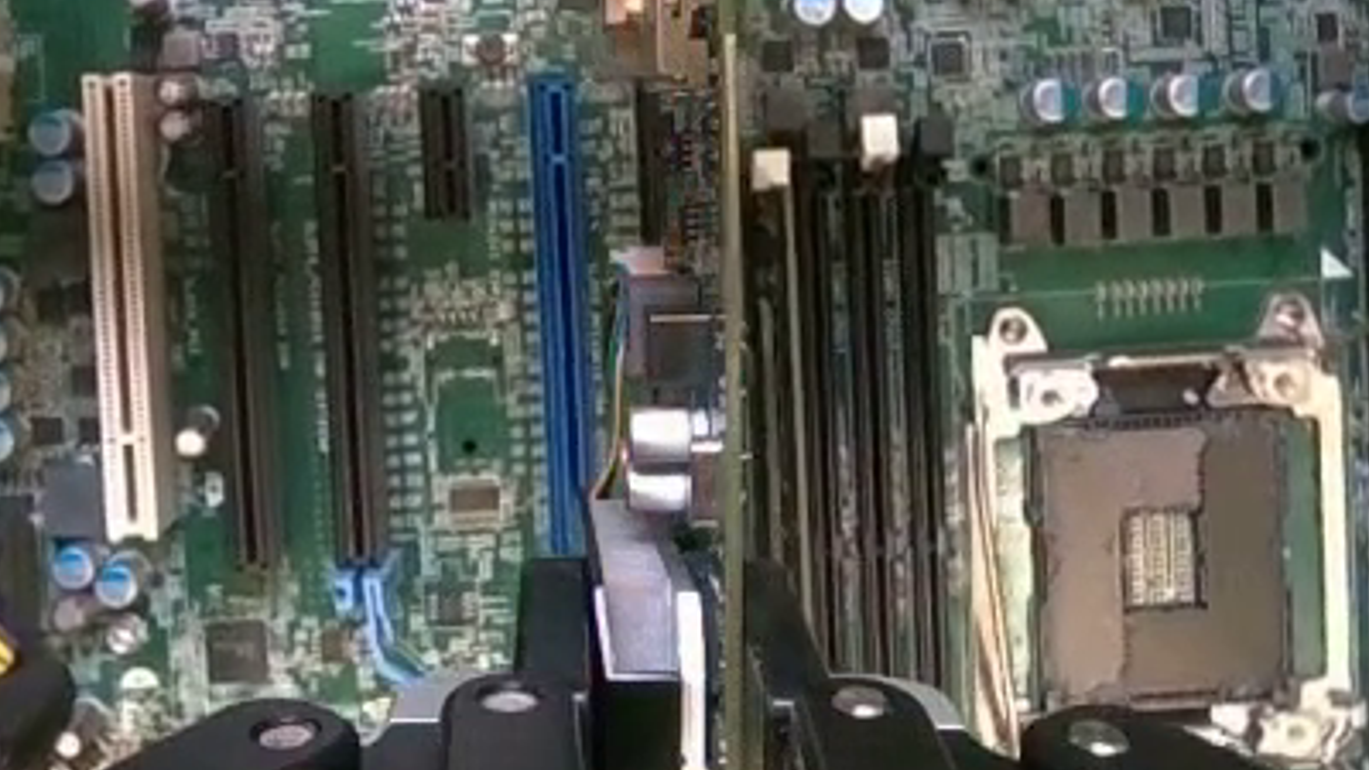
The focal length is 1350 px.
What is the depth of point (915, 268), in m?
0.259
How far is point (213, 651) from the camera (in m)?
0.260
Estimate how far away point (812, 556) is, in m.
0.259
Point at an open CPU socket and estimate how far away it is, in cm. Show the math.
Pixel: (1161, 545)
Opposite edges: (972, 546), (1345, 528)
Span in the image = sqrt((1345 - 972)**2 + (546 - 528)**2) = 373 px
Actual span ~ 7.6 cm
Distance = focal length * actual span / span in the image = 1350 * 7.6 / 373 = 27.5 cm
